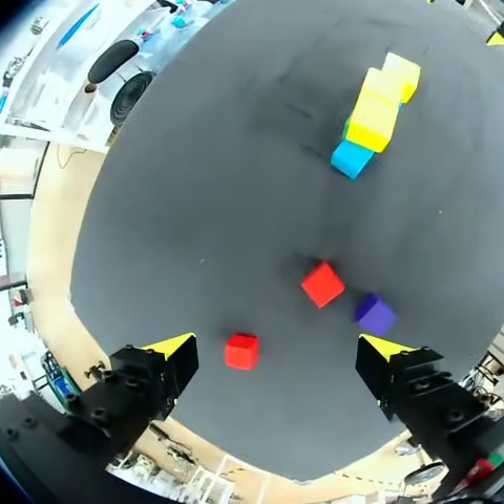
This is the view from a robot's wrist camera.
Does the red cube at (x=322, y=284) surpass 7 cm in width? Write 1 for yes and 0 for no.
0
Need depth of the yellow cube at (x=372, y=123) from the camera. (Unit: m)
0.119 m.
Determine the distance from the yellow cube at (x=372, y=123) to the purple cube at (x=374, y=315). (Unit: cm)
16.7 cm.
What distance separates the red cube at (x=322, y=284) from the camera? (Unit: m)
0.200 m.
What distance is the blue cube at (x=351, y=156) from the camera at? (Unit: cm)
17.9 cm.
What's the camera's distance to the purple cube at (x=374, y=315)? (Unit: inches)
7.6 in.
